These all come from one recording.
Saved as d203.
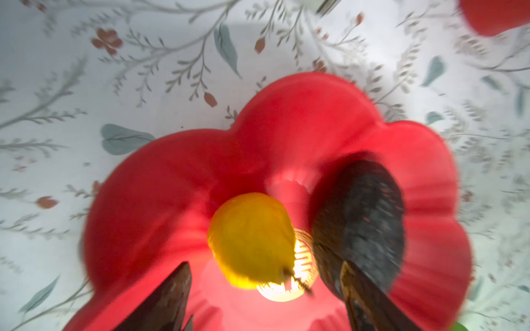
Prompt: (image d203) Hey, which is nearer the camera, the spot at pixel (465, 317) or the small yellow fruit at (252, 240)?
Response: the small yellow fruit at (252, 240)

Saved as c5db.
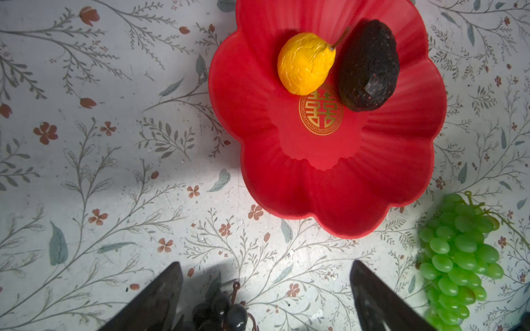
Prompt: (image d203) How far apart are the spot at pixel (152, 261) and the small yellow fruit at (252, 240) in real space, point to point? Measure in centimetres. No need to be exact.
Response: 6 centimeters

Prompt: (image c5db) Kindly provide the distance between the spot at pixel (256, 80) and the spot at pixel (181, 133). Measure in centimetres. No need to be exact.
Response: 9 centimeters

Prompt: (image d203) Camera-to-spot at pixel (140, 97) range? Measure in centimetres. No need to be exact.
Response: 12 centimeters

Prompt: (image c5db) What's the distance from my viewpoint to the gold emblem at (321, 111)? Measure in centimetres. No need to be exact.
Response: 22 centimeters

